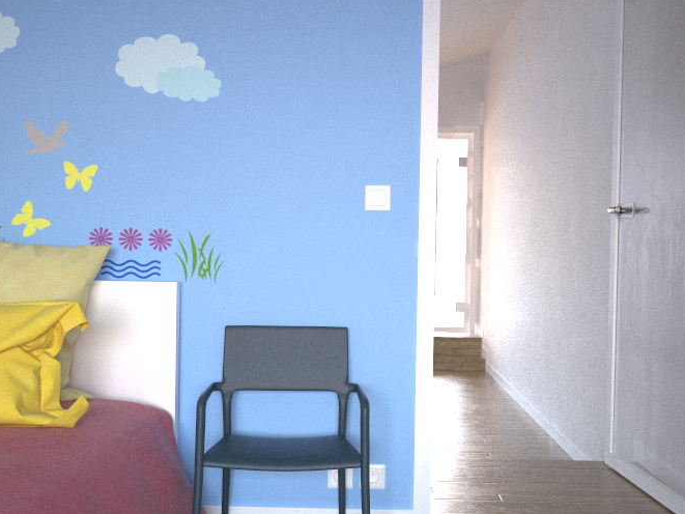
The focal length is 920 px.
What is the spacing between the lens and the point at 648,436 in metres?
3.50

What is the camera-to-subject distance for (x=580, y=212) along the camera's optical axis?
17.1 ft

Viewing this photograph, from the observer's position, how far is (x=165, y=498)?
2.44 m

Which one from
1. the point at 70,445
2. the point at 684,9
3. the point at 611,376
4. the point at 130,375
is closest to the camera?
the point at 70,445

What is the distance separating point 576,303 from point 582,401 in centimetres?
57

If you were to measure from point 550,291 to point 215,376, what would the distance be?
3.49 metres

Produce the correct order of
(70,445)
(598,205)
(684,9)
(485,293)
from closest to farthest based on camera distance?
1. (70,445)
2. (684,9)
3. (598,205)
4. (485,293)

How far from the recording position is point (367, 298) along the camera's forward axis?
2.97 meters

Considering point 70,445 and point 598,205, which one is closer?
point 70,445

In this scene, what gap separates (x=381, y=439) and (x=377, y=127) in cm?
101

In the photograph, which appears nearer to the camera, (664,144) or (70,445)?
(70,445)

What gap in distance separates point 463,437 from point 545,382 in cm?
73

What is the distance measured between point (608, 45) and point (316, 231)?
2466 millimetres

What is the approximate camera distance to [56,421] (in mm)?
2303

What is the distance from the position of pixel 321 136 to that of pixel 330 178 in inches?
5.5

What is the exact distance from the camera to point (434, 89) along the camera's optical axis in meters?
2.94

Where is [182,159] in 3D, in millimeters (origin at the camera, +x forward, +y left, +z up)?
(2970, 516, 317)

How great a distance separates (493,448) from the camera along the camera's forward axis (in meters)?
5.49

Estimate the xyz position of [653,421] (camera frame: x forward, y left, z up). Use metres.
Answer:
(3.46, -1.17, -0.62)

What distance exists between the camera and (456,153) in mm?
9493

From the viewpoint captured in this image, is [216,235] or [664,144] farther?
[664,144]

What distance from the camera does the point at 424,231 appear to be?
9.68 ft

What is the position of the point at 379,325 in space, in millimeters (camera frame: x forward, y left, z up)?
(2969, -121, -223)
